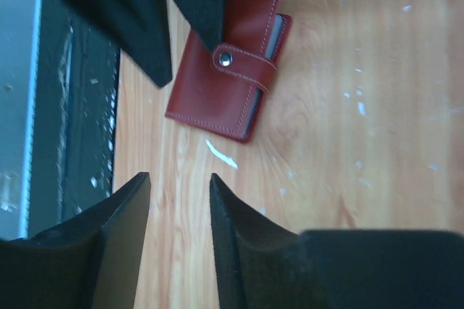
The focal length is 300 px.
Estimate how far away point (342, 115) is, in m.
0.21
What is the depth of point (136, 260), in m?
0.12
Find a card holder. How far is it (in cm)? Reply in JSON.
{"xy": [225, 77], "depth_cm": 21.9}
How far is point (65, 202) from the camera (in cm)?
32.0
